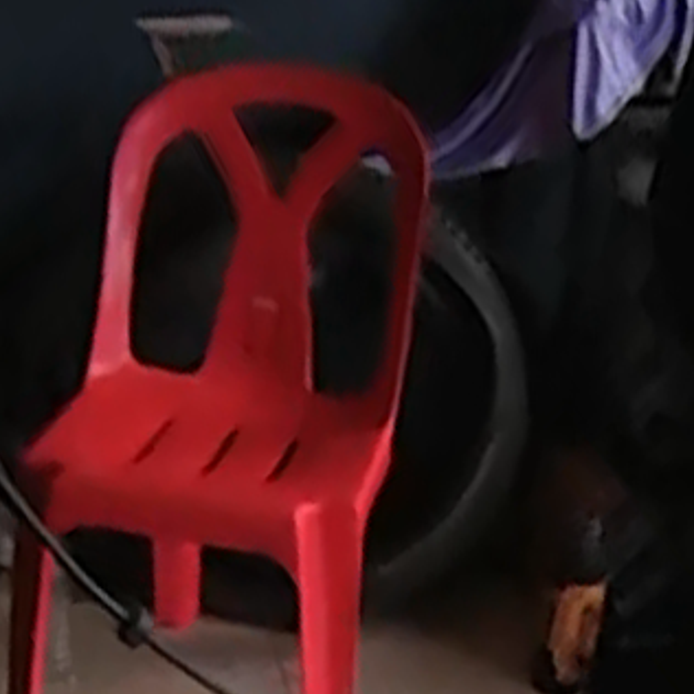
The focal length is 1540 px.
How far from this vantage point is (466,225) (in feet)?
6.848

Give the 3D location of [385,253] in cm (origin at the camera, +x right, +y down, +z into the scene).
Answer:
(4.8, -11.7, 198.4)

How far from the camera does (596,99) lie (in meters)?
2.012

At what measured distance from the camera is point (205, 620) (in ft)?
6.903

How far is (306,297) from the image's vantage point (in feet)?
6.354

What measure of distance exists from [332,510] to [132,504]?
0.820 feet

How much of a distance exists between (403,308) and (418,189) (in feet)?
0.519

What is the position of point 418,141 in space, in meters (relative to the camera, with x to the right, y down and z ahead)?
(0.086, -0.249, 1.933)

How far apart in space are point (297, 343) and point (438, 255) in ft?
0.819

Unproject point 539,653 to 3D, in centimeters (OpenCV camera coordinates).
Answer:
(24.7, 39.2, 197.9)

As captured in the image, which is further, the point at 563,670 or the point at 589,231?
the point at 589,231

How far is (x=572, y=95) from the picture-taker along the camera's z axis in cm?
202.4

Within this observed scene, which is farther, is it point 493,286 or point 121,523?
point 493,286

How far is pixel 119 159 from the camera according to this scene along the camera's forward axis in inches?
73.19

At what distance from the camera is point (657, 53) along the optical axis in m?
2.059

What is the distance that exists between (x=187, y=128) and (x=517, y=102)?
1.469ft

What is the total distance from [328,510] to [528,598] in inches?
20.14

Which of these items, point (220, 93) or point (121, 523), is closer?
point (121, 523)

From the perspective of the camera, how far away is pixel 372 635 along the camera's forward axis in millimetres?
1955

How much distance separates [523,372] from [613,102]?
36.1 cm

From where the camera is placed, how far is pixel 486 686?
1.992 meters
